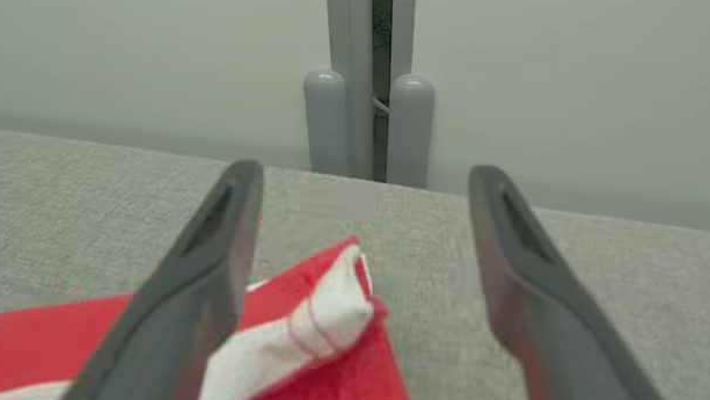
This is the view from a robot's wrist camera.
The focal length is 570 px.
Distance of the point at column 131, row 95 from the lens? A rough figure will do. Tell me briefly.
Answer: 56 cm, roughly.
I'd like the distance from the camera to the point at column 404, row 95. A rough figure will do. Tell me briefly.
Answer: About 49 cm.
camera to the point at column 292, row 84 distance pls
A rough figure will do. Tell me briefly.
Answer: I'd say 51 cm.
Distance of the point at column 44, row 96 from the lens? A rough figure will do. Tell me briefly.
Answer: Looks like 58 cm.
